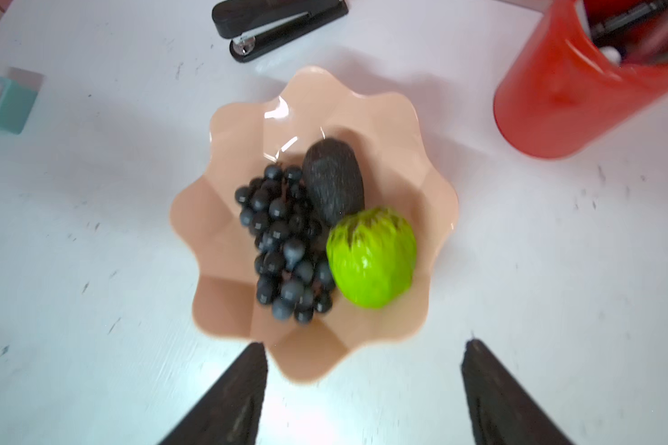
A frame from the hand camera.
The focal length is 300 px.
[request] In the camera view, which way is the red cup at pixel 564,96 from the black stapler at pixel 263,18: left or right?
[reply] right
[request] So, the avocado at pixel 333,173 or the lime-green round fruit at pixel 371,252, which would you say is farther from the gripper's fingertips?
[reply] avocado
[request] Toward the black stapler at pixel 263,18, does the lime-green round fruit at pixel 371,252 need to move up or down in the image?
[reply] up
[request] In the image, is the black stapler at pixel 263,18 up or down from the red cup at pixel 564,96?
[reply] up
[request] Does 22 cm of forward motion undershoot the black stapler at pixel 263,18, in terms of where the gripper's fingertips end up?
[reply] yes
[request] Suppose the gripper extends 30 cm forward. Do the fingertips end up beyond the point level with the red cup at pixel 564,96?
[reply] yes
